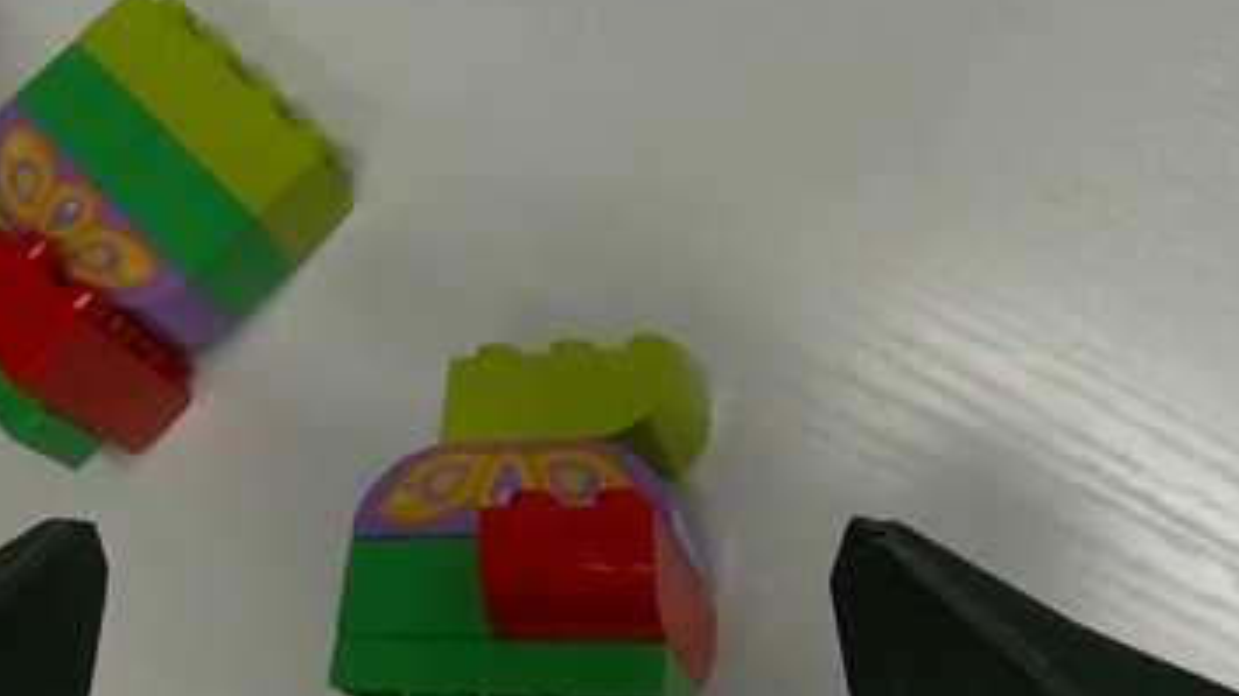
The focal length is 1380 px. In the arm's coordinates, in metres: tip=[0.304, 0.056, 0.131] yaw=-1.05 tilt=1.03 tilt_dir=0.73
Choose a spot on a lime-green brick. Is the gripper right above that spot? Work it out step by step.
Lime-green brick: pixel (19, 414)
Spot straight below the gripper: (645, 554)
Gap right in the picture ≈ -0.131 m
Gap up in the picture ≈ 0.030 m
Picture right, in the arm's axes = (cos(yaw), sin(yaw)) = (cos(-1.05), sin(-1.05)) = (0.498, -0.867)
Picture up, in the arm's axes = (-sin(yaw), cos(yaw)) = (0.867, 0.498)
Move = gap right × picture right + gap up × picture up = -0.131 × (0.498, -0.867) + 0.030 × (0.867, 0.498) = (-0.039, 0.129) m
New position = tip + move = (0.304, 0.056) + (-0.039, 0.129) = (0.265, 0.185) m
Length of the move = √((-0.039)² + 0.129²) = 0.135 m
Lined up (within 0.02 m)? 0.135 ≥ 0.02, so no
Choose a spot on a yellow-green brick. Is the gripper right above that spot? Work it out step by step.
Yellow-green brick: pixel (267, 152)
Spot straight below the gripper: (645, 554)
Gap right in the picture ≈ -0.085 m
Gap up in the picture ≈ 0.085 m
Picture right, in the arm's axes = (cos(yaw), sin(yaw)) = (cos(-1.05), sin(-1.05)) = (0.498, -0.867)
Picture up, in the arm's axes = (-sin(yaw), cos(yaw)) = (0.867, 0.498)
Move = gap right × picture right + gap up × picture up = -0.085 × (0.498, -0.867) + 0.085 × (0.867, 0.498) = (0.031, 0.116) m
New position = tip + move = (0.304, 0.056) + (0.031, 0.116) = (0.335, 0.172) m
Length of the move = √(0.031² + 0.116²) = 0.120 m
Lined up (within 0.02 m)? 0.120 ≥ 0.02, so no
